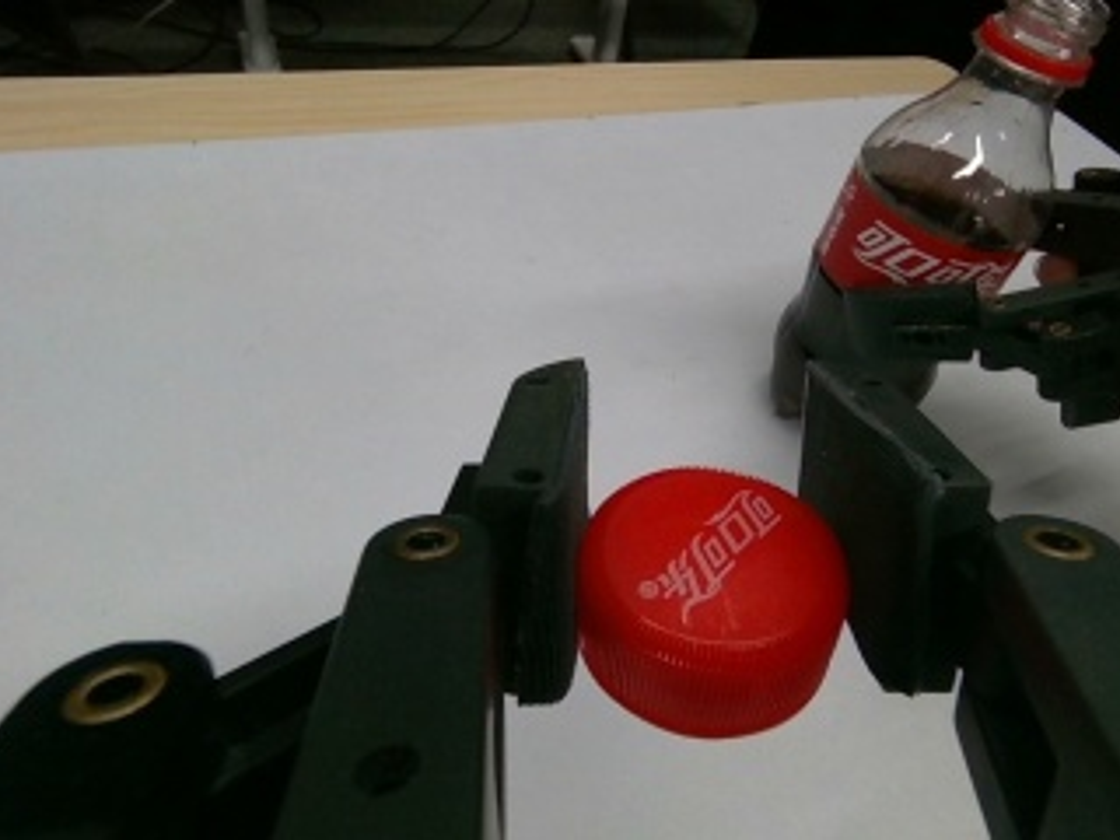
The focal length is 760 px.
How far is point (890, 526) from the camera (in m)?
0.084
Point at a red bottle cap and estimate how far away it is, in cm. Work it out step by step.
Pixel: (712, 596)
Edges: (579, 602), (845, 602)
Apparent size = 845 - 579 = 266 px
Physical size ≈ 2.9 cm
Distance from the camera = focal length * physical size / apparent size = 760 * 2.9 / 266 = 8.3 cm
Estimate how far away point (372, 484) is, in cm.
24.6
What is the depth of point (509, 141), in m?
0.393
